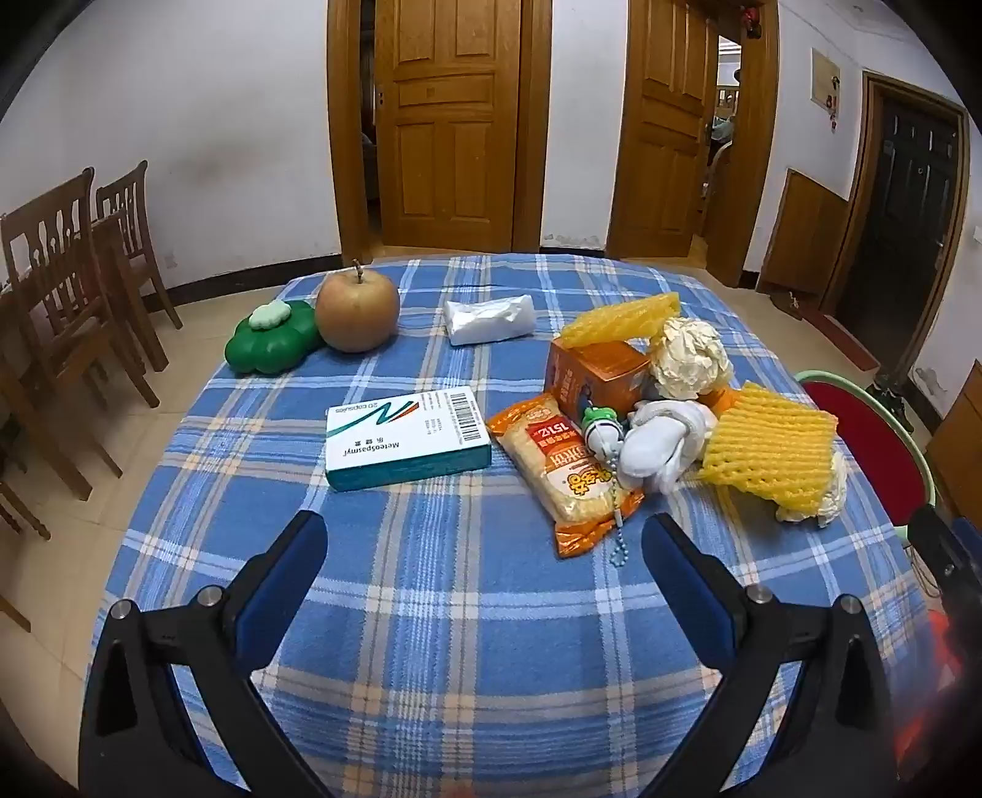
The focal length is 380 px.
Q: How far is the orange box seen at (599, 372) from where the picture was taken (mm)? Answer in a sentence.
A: Its depth is about 205 mm.
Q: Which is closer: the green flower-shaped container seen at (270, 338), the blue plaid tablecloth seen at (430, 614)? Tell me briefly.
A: The blue plaid tablecloth, it seems.
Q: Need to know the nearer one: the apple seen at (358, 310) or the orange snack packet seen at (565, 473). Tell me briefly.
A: Looks like the orange snack packet.
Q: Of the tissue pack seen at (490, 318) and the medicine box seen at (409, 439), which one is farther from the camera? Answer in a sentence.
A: The tissue pack is deeper.
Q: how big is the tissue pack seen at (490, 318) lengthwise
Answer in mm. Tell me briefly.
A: Roughly 73 mm.
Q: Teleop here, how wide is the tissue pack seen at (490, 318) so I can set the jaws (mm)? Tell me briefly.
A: Around 33 mm across.
